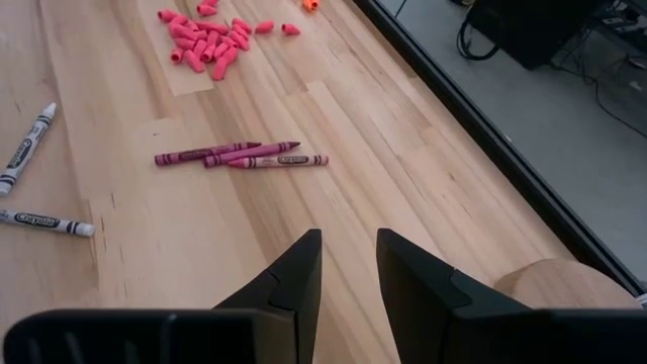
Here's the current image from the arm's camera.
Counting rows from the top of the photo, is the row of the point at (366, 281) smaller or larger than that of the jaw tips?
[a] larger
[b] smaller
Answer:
a
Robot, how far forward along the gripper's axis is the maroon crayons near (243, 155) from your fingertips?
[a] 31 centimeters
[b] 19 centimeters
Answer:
b
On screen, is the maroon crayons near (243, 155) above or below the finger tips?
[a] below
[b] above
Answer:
b
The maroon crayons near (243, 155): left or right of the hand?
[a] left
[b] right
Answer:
a
